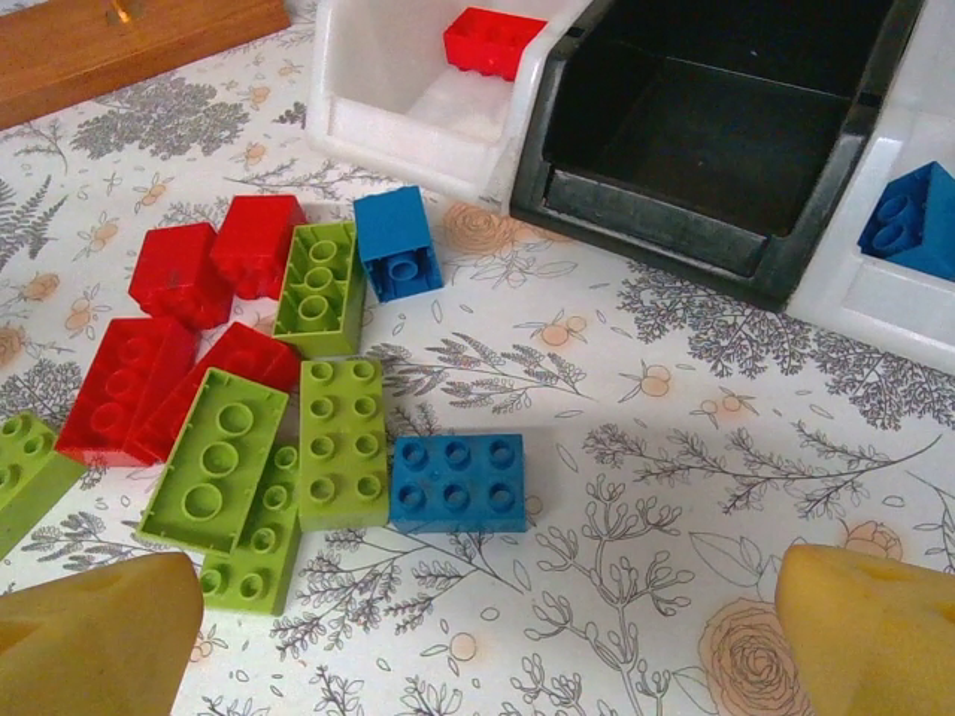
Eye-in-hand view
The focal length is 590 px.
If the lime green lego at (200, 503) drifted to the right in the image, would it gain clearance from the blue brick at (455, 484)?
Answer:
no
Which way would you flick the lime green lego at (200, 503), left or right from the camera's view, to shrink its gap to the blue brick at (455, 484)?
Answer:
right
Gripper's trailing side when heading for the red lego at (143, 357), camera view: left or right?
Answer:
right
Would a gripper nudging the red lego at (143, 357) straight to the image's vertical midline push it right or left?
Answer:
right
